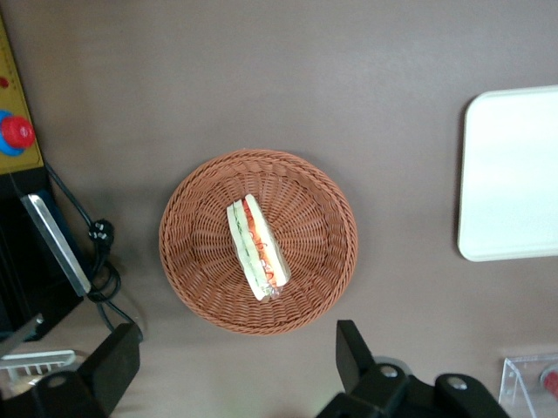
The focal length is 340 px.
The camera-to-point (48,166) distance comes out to 20.2 inches.
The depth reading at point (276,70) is 19.3 inches.
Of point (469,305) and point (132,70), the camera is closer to point (132,70).
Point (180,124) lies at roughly 20.0 inches from the camera.
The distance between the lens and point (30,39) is 18.7 inches.
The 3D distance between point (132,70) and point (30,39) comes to 5.6 inches.
